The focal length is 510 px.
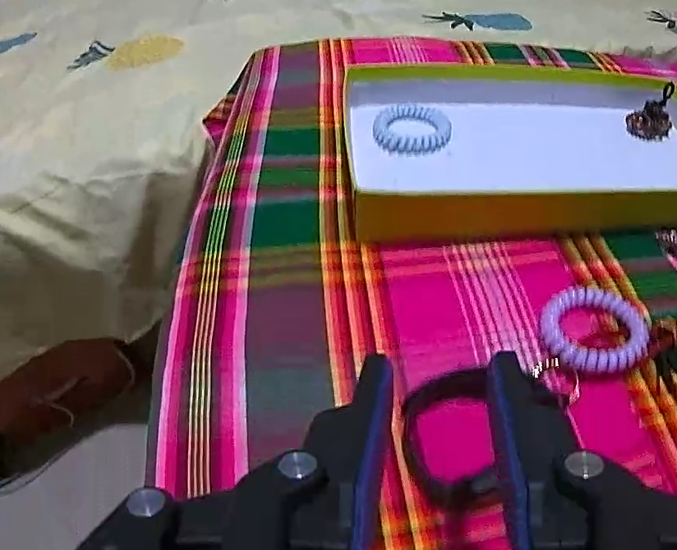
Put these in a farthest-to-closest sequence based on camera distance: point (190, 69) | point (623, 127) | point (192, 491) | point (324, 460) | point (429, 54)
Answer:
point (190, 69) > point (429, 54) > point (623, 127) > point (192, 491) > point (324, 460)

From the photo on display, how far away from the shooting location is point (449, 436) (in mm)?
189

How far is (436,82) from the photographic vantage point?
0.349 metres

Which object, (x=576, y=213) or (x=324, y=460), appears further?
(x=576, y=213)

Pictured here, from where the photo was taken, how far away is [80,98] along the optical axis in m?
0.527

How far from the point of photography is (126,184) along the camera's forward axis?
453 mm

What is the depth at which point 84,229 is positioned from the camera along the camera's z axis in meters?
0.450

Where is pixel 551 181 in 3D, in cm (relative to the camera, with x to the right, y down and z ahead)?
(13.2, -5.8, 29.1)

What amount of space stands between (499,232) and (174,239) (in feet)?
1.155

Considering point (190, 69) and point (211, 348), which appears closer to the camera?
point (211, 348)

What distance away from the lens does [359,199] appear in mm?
246

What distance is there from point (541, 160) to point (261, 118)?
0.196m

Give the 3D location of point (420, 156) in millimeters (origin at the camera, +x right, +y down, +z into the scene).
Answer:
(51, -75, 310)

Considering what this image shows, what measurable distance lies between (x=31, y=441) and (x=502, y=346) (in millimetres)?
787

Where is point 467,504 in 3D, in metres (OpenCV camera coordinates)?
(0.044, 0.086, 0.170)

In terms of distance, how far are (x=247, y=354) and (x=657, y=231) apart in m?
0.240

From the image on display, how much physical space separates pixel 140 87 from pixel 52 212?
0.197 metres

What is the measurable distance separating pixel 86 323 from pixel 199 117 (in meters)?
0.259

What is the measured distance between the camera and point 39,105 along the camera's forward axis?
52.6cm

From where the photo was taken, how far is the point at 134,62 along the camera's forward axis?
1.965 ft

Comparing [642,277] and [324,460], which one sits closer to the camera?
[324,460]

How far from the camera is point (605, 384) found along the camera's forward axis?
0.647 ft

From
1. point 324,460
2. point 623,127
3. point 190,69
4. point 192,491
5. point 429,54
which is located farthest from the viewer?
point 190,69
